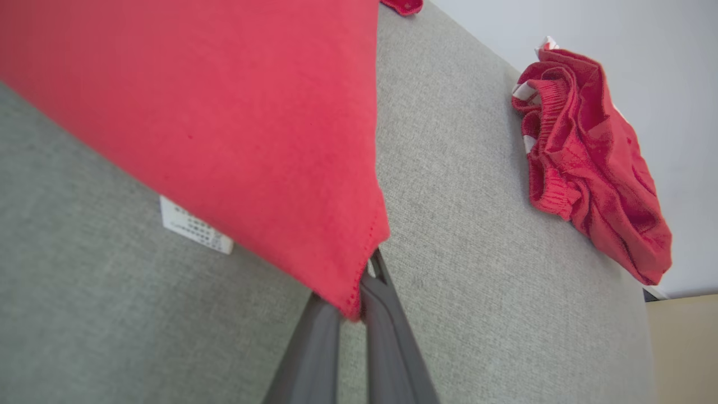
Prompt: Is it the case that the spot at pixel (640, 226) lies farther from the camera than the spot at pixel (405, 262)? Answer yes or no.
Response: yes

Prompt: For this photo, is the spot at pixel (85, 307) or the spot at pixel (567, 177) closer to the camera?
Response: spot at pixel (85, 307)

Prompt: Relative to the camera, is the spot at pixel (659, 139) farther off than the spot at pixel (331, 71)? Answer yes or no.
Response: yes

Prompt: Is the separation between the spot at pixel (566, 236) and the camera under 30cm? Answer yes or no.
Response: yes

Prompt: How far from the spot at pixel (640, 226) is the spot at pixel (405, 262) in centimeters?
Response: 17.7

